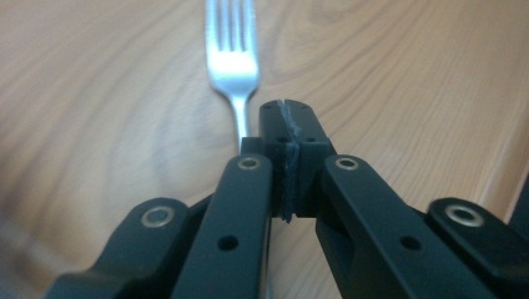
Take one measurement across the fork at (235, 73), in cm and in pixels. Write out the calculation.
Real size ≈ 2.3 cm
Endpoints: (210, 76), (258, 72)
Size in the image = √((258 − 210)² + (76 − 72)²) = 48 px
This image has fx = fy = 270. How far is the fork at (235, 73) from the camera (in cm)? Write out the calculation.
Distance = focal length × real size ÷ size in the image = 270 × 2.3 ÷ 48 = 12.9 cm
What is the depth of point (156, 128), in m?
0.120
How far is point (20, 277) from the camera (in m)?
0.099
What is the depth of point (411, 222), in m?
0.058
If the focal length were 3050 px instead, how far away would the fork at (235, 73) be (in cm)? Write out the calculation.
Distance = focal length × real size ÷ size in the image = 3050 × 2.3 ÷ 48 = 146.1 cm
